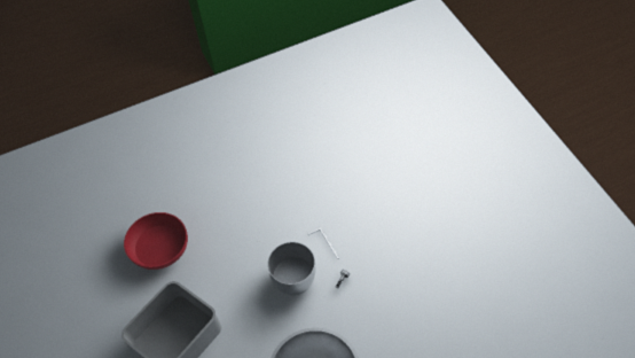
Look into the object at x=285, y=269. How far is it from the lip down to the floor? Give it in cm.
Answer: 4.1 cm
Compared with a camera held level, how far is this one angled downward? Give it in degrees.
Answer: 56°
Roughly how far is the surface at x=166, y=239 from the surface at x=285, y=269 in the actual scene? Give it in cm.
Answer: 19.0 cm
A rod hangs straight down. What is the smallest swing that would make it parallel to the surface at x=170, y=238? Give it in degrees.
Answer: 90°
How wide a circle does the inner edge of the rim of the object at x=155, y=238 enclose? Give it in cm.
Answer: 8.9 cm
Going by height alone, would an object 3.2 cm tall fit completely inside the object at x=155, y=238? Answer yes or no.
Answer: no
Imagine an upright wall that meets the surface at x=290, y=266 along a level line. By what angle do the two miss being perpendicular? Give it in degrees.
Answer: 0°
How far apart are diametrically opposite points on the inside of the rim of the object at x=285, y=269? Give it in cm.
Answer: 6.5 cm
